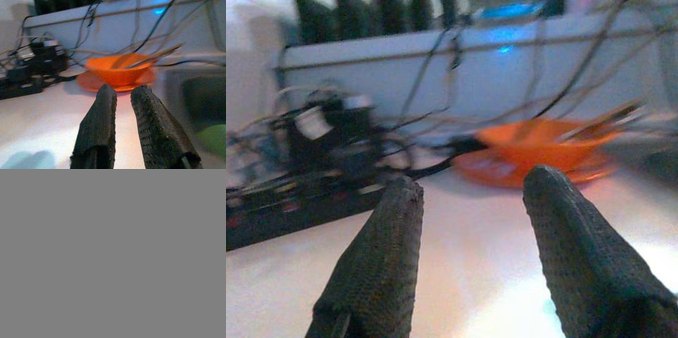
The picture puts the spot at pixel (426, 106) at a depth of 59 cm.
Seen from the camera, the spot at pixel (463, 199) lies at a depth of 36 cm.
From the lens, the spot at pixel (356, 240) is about 7 cm away.
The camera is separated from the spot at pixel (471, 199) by 36 cm.
